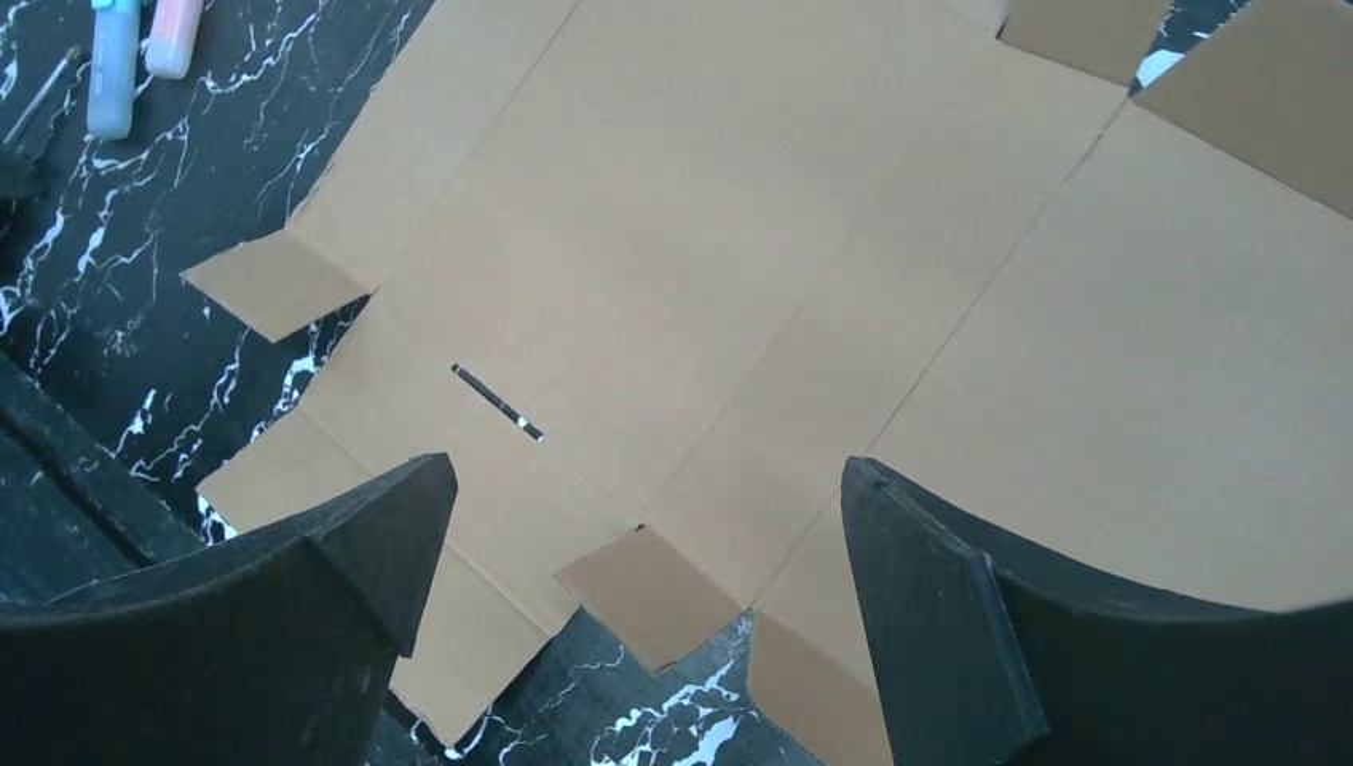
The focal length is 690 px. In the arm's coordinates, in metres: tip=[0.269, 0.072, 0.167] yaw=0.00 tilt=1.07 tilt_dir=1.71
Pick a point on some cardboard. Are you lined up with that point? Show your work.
Cardboard: at (782, 238)
Going straight down, the gripper lands at: (740, 492)
Offset right in the picture ≈ 0.022 m
Offset up in the picture ≈ 0.110 m
Picture right, in the arm's axes = (cos(yaw), sin(yaw)) = (cos(0.00), sin(0.00)) = (1.000, 0.000)
Picture up, in the arm's axes = (-sin(yaw), cos(yaw)) = (0.000, 1.000)
Move = offset right × picture right + offset up × picture up = 0.022 × (1.000, 0.000) + 0.110 × (0.000, 1.000) = (0.022, 0.110) m
Goal = tip + move = (0.269, 0.072) + (0.022, 0.110) = (0.291, 0.182) m
Length of the move = √(0.022² + 0.110²) = 0.112 m
Lined up (within 0.02 m)? 0.112 ≥ 0.02, so no
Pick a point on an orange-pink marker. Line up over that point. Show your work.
Orange-pink marker: at (171, 40)
Going straight down, the gripper lands at: (740, 492)
Offset right in the picture ≈ -0.317 m
Offset up in the picture ≈ 0.259 m
Picture right, in the arm's axes = (cos(yaw), sin(yaw)) = (cos(0.00), sin(0.00)) = (1.000, 0.000)
Picture up, in the arm's axes = (-sin(yaw), cos(yaw)) = (0.000, 1.000)
Move = offset right × picture right + offset up × picture up = -0.317 × (1.000, 0.000) + 0.259 × (0.000, 1.000) = (-0.317, 0.259) m
Goal = tip + move = (0.269, 0.072) + (-0.317, 0.259) = (-0.048, 0.331) m
Length of the move = √((-0.317)² + 0.259²) = 0.409 m
Lined up before moving (within 0.02 m)? 0.409 ≥ 0.02, so no
